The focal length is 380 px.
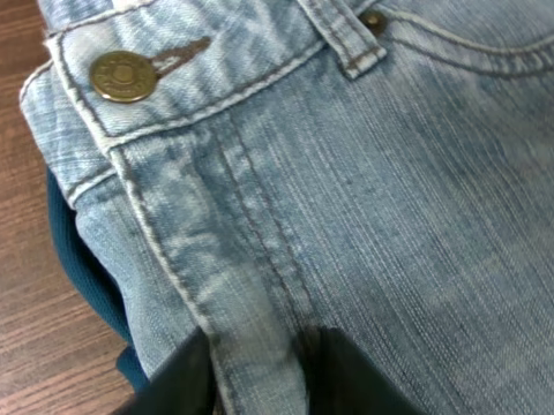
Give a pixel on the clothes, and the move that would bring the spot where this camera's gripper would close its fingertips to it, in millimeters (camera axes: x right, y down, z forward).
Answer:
(431, 173), offset (43, -44, 9)

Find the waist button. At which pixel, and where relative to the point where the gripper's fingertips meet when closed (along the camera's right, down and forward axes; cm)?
(122,76), offset (-4.1, -7.0, 0.5)

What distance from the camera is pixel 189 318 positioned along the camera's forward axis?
91 millimetres

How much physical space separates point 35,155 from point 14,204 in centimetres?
2.1

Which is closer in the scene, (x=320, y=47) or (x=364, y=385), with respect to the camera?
(x=364, y=385)

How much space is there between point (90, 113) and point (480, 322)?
0.115 m

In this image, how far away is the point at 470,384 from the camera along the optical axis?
0.094m

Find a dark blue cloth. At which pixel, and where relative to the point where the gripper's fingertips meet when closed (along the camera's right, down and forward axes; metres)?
(83,277), offset (-0.066, -0.010, 0.033)

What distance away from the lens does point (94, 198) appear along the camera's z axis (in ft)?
0.332

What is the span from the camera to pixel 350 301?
96 millimetres

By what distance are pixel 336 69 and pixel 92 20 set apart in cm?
7.0

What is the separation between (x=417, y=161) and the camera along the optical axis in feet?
0.341

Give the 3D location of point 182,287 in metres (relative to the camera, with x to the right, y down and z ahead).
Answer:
(-0.023, 0.020, 0.091)

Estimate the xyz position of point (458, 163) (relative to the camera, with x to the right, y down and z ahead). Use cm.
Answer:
(5.1, -1.2, 10.5)

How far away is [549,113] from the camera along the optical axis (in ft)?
0.365

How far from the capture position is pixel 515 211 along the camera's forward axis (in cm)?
10.3

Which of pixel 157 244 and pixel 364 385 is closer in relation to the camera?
pixel 364 385

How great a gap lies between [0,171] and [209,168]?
10.3 cm

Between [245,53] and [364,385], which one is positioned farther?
[245,53]

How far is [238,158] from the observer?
0.331 ft
